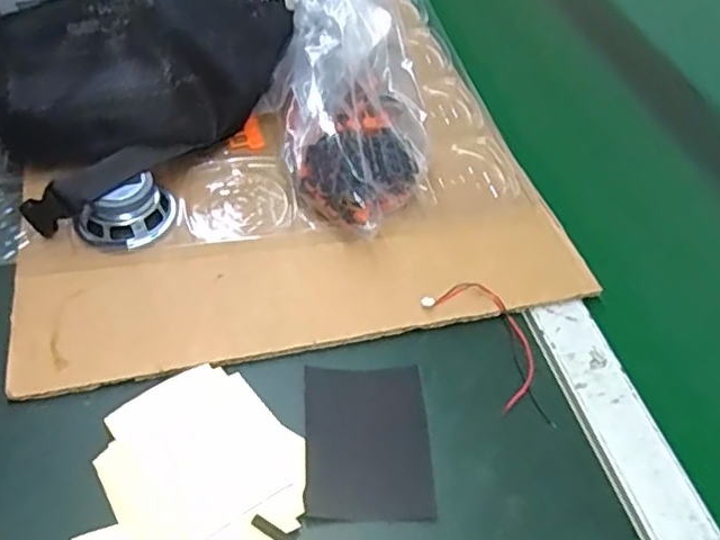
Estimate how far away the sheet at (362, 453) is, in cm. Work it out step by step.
Edges: (371, 369), (370, 522)
Physical size ≈ 9.0 cm
Size in pixels = √((371 - 370)² + (522 - 369)²) = 153 px
Focal length ≈ 680 px
Depth = focal length × physical size / size in pixels = 680 × 9.0 / 153 = 40.0 cm
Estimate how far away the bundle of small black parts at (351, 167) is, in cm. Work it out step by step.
Edges: (358, 90), (358, 227)
Physical size ≈ 10.6 cm
Size in pixels = 227 - 90 = 137 px
Depth = focal length × physical size / size in pixels = 680 × 10.6 / 137 = 52.6 cm
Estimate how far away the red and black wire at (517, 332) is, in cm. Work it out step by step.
Edges: (448, 289), (537, 406)
Physical size ≈ 9.4 cm
Size in pixels = √((537 - 448)² + (406 - 289)²) = 147 px
Depth = focal length × physical size / size in pixels = 680 × 9.4 / 147 = 43.5 cm
